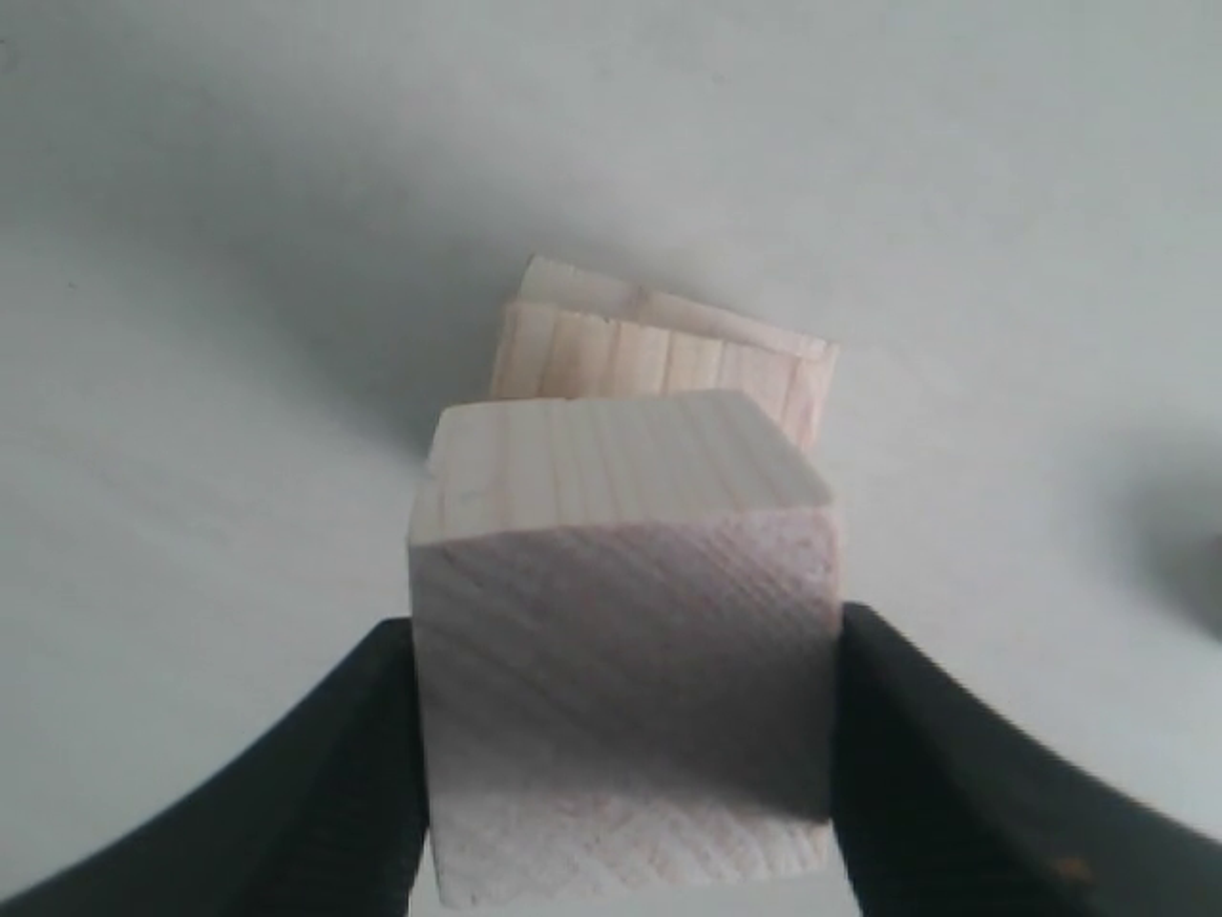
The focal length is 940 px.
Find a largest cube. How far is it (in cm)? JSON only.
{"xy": [625, 606], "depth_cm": 10.4}
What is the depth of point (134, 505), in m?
0.33
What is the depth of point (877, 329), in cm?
30.4
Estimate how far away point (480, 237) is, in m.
0.31
